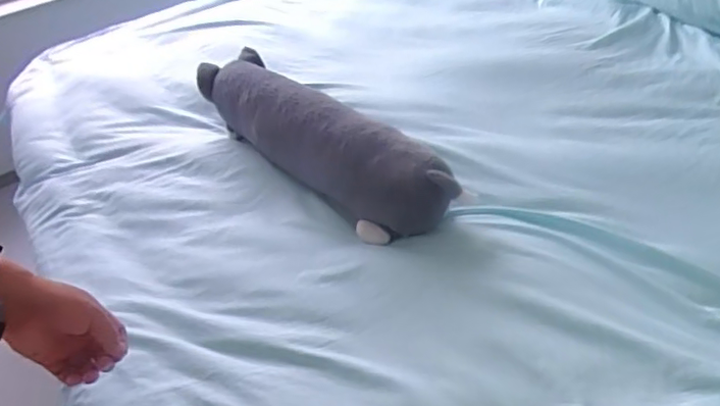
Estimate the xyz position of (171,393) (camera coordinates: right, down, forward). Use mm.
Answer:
(-221, 224, 716)

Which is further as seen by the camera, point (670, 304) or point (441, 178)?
point (441, 178)

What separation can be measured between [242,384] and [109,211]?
48.3cm

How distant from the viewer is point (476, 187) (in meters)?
0.957

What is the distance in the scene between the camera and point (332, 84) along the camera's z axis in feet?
4.094

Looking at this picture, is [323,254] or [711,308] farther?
[323,254]

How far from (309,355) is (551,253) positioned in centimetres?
34.9

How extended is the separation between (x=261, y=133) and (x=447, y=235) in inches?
14.88

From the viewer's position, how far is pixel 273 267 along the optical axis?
85.8 centimetres

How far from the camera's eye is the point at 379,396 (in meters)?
0.680

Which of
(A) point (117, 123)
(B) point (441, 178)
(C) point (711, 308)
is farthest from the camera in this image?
(A) point (117, 123)

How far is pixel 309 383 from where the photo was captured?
0.702 m

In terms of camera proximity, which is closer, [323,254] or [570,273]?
[570,273]

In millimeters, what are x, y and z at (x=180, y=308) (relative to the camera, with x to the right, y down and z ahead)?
(-248, 145, 839)

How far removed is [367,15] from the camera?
4.938 ft

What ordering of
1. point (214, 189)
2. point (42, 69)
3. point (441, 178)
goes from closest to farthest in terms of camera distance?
point (441, 178) → point (214, 189) → point (42, 69)

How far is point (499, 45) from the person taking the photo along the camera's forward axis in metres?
1.308

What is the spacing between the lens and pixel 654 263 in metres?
0.787

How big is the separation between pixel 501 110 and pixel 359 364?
602 millimetres

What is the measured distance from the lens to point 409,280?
815mm

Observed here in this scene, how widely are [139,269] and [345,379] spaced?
0.396 m

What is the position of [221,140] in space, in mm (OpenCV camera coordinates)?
(-263, -119, 1158)

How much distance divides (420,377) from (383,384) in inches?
1.75
